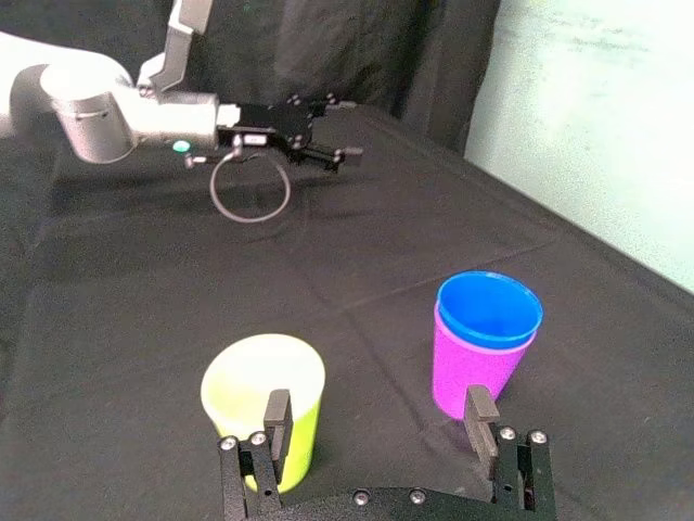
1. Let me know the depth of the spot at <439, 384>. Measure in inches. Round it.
12
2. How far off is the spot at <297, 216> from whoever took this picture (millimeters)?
527
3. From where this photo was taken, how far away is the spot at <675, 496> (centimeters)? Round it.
26
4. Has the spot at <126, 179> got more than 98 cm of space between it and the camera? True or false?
False.
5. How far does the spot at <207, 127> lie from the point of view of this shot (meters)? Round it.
0.42
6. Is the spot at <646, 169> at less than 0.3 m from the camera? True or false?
False.
